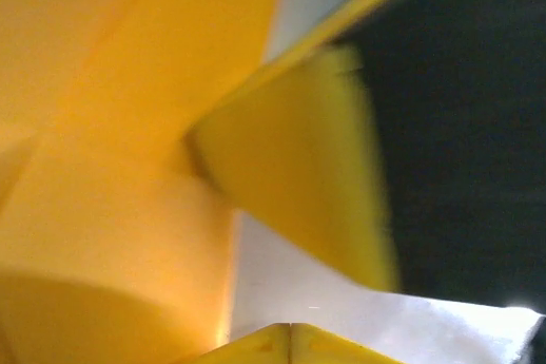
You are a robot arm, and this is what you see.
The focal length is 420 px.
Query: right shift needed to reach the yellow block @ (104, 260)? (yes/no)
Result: no
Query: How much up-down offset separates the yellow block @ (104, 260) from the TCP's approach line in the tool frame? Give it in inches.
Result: up 1.2 inches
